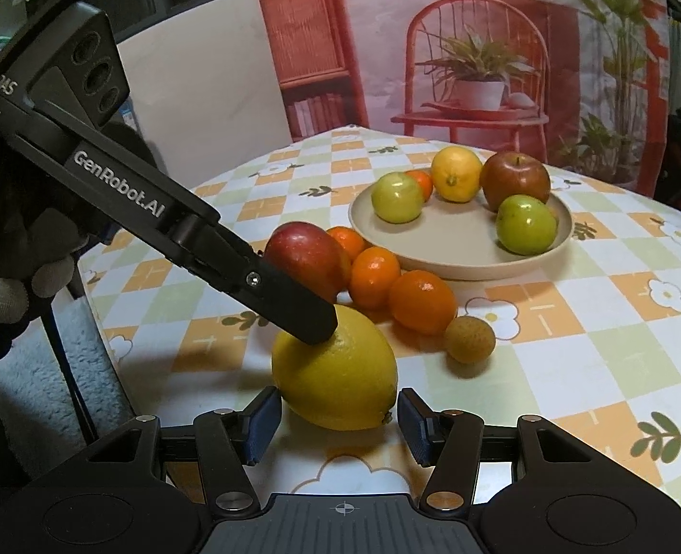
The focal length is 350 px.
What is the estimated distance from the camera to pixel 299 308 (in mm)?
134

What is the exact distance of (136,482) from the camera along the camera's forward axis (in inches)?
2.09

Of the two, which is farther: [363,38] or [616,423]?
[363,38]

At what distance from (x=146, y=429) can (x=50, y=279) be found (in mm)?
102

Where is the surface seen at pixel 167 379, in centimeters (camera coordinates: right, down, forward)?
(-11.7, 6.7, 21.4)

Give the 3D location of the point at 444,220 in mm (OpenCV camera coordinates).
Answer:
(94, -53, 315)

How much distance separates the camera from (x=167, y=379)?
0.703 feet

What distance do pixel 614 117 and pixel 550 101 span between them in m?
0.248

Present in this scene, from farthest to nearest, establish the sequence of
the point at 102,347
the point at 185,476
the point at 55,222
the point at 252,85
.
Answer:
1. the point at 252,85
2. the point at 102,347
3. the point at 185,476
4. the point at 55,222

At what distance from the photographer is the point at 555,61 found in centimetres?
73.1

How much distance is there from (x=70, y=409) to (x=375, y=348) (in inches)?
9.65

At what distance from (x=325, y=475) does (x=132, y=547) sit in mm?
125

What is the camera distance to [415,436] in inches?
4.09

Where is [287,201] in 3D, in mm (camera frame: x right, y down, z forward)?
(-62, -91, 421)

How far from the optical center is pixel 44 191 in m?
0.106

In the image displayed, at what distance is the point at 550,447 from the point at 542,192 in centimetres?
26.1

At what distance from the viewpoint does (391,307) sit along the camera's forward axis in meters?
0.216

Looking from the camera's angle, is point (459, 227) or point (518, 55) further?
point (518, 55)

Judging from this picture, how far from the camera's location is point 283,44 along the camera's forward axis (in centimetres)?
77.6

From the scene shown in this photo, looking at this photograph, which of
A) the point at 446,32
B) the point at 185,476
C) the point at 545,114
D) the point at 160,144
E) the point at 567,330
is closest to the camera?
the point at 185,476

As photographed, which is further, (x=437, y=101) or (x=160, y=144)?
(x=160, y=144)

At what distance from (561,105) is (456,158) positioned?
821 mm

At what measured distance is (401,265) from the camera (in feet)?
0.804
